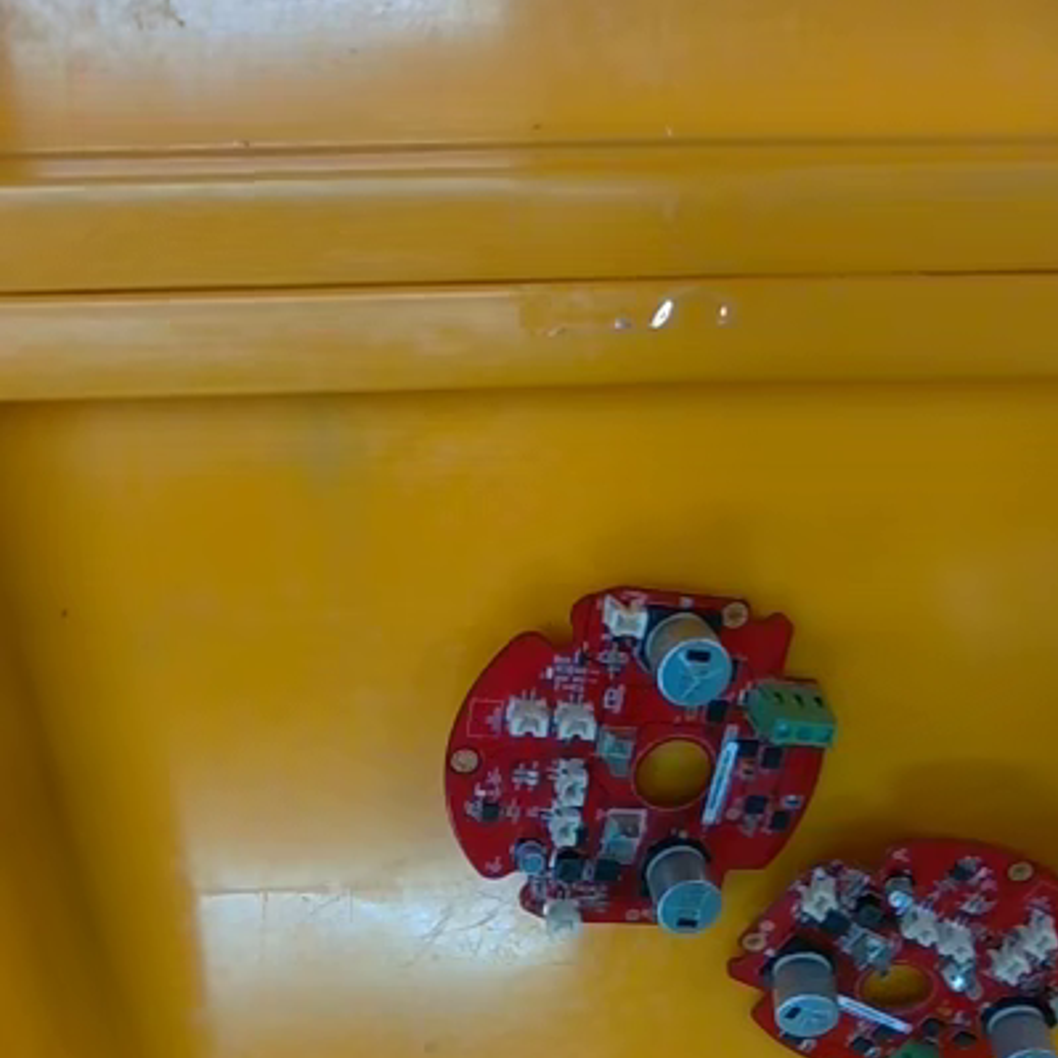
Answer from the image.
- the silver cylinder near (x=677, y=884) max extent (centimetres): 2.1
- the silver cylinder near (x=677, y=884) physical width (centimetres): 1.4
- lens-to-circuit board near (x=544, y=764) distance (centimetres): 24.2
- object width the green connector block near (x=780, y=711) (centimetres): 1.9
- the circuit board near (x=544, y=764) width across (centimetres): 9.1
- camera range to the silver cylinder near (x=677, y=884) (centimetres): 24.6
